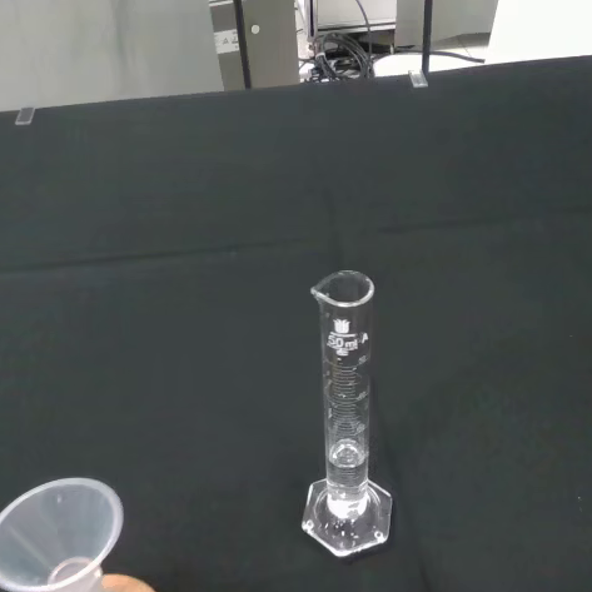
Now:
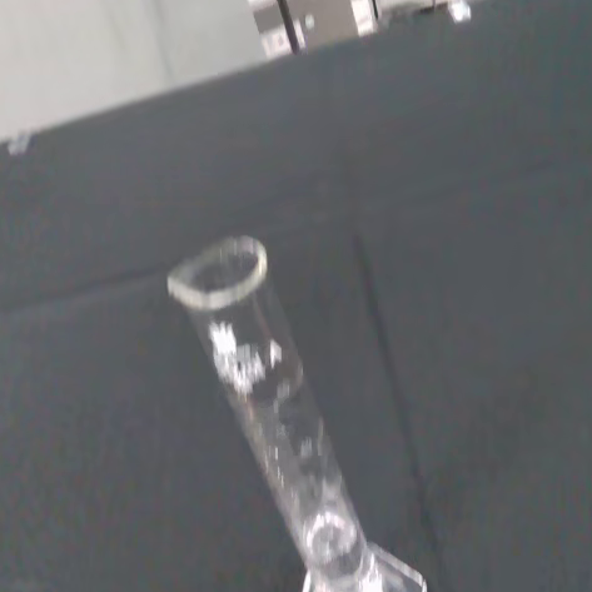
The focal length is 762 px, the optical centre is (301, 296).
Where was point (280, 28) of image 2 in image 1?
[231, 31]
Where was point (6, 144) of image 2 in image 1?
[13, 115]
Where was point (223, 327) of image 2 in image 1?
[342, 318]
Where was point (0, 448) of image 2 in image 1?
[55, 379]
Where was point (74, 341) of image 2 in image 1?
[107, 302]
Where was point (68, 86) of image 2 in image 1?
[20, 47]
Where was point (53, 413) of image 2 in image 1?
[97, 357]
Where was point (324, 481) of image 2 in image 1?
[360, 418]
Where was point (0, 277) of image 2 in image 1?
[29, 238]
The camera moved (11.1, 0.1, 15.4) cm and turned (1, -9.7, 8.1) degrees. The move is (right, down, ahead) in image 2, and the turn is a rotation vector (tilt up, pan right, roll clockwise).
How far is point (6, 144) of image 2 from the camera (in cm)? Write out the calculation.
In image 1: (13, 115)
Lens distortion: small
With the camera's turn undone = (13, 115) rotated by (-1, 9.7, -8.1) degrees = (133, 169)
Shift in x = 133 - 6 = 127 px
Pixels from centre = 133 - 301 = -168 px
Depth = (focal length · move right - pixels from centre · move ahead) / shift = (762 · 11.1 - (-168) · 15.4) / 127 = (8458.2 - (-2587.2)) / 127 = 11045.4 / 127 = 87.0 cm
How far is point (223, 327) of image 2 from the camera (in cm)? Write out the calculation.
In image 1: (342, 318)
Lens distortion: small
With the camera's turn undone = (342, 318) rotated by (-1, 9.7, -8.1) degrees = (477, 317)
Shift in x = 477 - 223 = 254 px
Pixels from centre = 477 - 301 = 176 px
Depth = (focal length · move right - pixels from centre · move ahead) / shift = (762 · 11.1 - 176 · 15.4) / 254 = (8458.2 - 2710.4) / 254 = 5747.8 / 254 = 22.6 cm
